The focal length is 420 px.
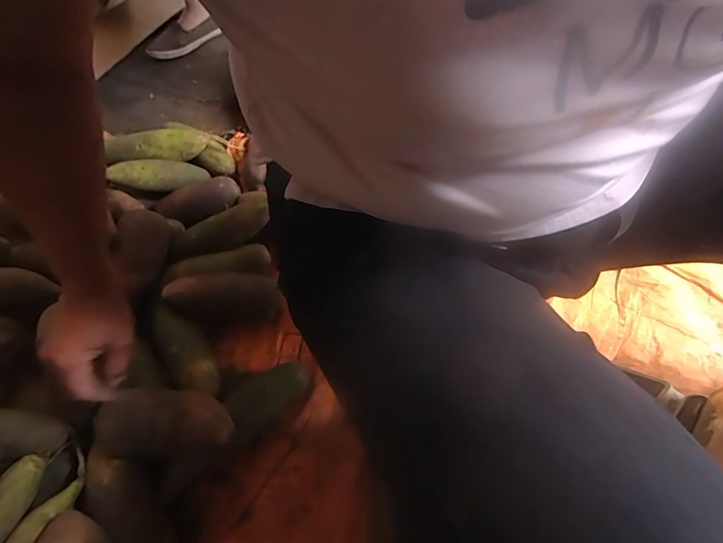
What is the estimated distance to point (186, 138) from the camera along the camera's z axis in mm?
764

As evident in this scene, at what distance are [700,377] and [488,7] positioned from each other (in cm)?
67.9

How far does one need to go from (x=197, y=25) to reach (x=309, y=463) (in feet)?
3.47

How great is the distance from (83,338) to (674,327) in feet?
2.53

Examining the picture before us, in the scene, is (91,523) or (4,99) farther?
(91,523)

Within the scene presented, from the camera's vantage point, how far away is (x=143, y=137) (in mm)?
751

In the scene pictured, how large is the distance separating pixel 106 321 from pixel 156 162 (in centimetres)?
42.4

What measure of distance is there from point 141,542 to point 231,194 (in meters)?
0.52

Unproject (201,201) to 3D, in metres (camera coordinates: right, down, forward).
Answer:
(-0.276, -0.121, 0.727)

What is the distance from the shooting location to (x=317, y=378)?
59.7 centimetres

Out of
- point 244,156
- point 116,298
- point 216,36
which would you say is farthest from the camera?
point 216,36

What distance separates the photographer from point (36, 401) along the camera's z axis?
56.3 centimetres

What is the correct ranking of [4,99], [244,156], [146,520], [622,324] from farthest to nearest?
[244,156] > [622,324] > [146,520] > [4,99]

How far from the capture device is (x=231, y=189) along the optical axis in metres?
0.74

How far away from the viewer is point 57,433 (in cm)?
48.2

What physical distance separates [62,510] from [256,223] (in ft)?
1.43

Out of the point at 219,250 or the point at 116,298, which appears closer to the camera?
the point at 116,298

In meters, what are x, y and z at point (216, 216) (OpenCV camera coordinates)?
(-0.237, -0.089, 0.686)

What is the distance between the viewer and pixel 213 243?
2.209ft

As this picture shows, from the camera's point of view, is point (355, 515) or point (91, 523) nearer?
point (91, 523)

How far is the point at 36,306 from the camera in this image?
0.55m

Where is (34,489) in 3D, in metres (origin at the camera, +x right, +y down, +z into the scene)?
(-0.358, 0.238, 0.460)

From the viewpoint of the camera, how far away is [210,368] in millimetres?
580
